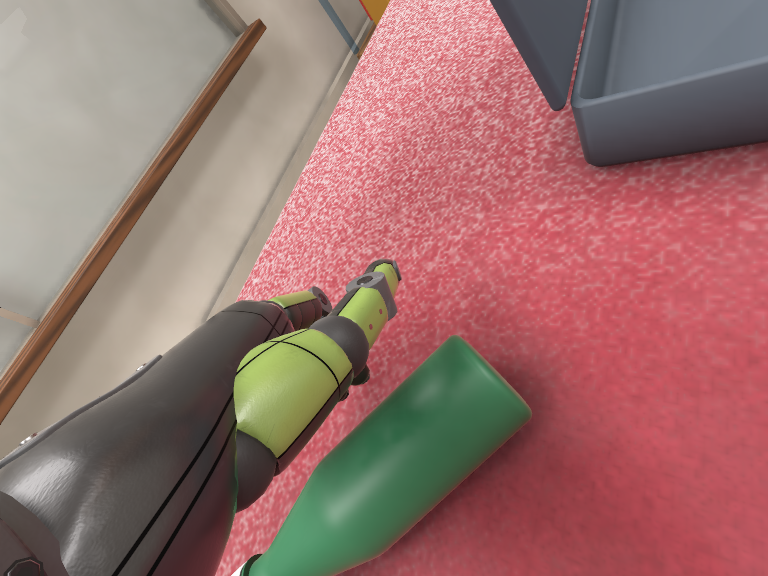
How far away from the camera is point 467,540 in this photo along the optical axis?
178 mm

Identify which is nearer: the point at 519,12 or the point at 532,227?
the point at 519,12

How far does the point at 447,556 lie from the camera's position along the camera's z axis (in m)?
0.179

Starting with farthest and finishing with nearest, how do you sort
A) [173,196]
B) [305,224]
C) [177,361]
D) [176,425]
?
[173,196]
[305,224]
[177,361]
[176,425]

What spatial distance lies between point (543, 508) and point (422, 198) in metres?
0.230

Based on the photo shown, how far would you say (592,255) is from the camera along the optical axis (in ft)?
0.692

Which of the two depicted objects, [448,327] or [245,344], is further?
[448,327]

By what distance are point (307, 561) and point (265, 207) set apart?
6.741ft

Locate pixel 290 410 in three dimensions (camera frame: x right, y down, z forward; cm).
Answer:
(-2.3, 3.1, 9.5)

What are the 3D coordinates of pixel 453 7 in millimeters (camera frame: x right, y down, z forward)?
(83, -336, 455)

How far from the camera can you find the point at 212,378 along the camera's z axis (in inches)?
3.58

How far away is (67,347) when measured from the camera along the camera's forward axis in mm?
1420

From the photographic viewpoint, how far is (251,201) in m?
1.989

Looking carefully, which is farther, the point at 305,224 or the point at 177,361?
the point at 305,224

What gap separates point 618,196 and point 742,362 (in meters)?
0.106

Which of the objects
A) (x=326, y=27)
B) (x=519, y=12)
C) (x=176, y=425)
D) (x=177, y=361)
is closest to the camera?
(x=176, y=425)

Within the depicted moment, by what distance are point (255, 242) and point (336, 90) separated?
3.677ft

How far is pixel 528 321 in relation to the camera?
213mm

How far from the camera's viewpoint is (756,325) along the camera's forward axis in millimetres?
157

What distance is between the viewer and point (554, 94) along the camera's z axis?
0.200m

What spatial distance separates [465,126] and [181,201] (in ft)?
5.649

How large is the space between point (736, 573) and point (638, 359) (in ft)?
0.258

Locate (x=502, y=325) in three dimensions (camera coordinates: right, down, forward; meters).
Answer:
(0.069, 0.022, 0.220)
